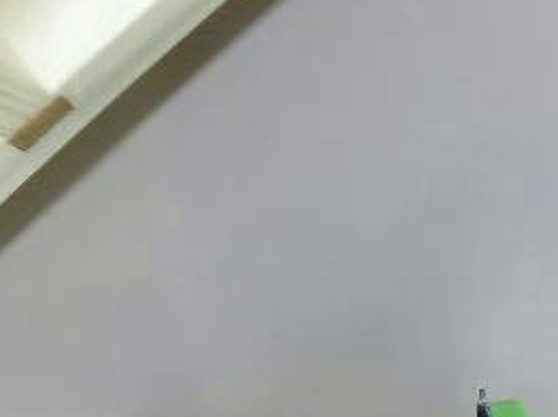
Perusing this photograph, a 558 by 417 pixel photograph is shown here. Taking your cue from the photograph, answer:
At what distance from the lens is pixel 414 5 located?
260 mm

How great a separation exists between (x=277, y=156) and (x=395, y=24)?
0.06 metres

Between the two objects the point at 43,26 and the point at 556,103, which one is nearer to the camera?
the point at 43,26

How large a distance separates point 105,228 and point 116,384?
0.178 ft

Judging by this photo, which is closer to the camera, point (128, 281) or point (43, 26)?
point (43, 26)

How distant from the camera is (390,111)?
0.26 metres

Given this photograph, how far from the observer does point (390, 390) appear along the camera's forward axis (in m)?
0.25

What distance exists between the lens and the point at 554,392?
0.24 m

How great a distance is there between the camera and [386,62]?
0.848 ft

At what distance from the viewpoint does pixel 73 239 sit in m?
0.27

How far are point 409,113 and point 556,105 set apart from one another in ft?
0.17

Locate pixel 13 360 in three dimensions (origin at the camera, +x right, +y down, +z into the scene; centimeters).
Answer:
(-9.5, 5.5, 26.2)

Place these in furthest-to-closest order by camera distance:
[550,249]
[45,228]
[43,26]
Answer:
1. [45,228]
2. [550,249]
3. [43,26]

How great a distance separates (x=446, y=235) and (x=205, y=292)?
82 mm

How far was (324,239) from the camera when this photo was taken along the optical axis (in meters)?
0.26

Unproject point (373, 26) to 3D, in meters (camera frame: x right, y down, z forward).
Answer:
(0.033, -0.062, 0.260)

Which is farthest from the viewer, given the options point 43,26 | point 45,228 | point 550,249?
point 45,228

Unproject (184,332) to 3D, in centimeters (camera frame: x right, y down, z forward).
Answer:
(-3.2, 4.2, 25.7)

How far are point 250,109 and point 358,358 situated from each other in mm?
91

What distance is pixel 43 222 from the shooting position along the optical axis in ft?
0.87

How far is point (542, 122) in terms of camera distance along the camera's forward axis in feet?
0.82

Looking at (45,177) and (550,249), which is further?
(45,177)

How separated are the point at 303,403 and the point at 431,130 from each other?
3.92 inches
